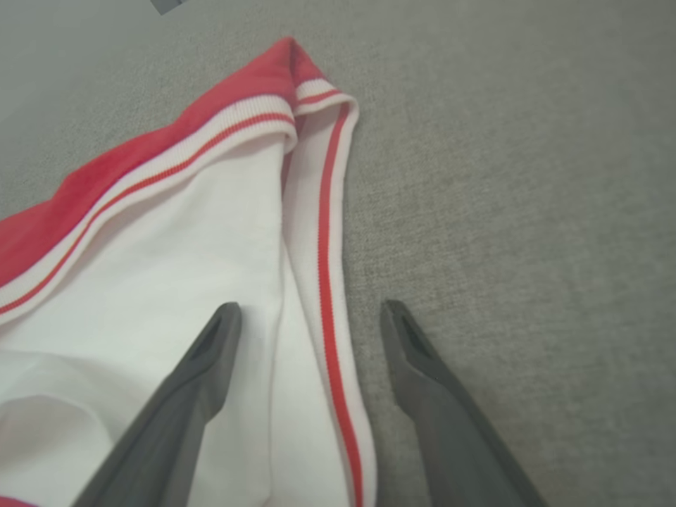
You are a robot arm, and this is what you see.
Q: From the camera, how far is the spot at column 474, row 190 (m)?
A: 0.094
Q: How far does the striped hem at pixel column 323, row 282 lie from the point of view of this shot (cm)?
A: 9.4
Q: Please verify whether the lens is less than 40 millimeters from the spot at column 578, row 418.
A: No.
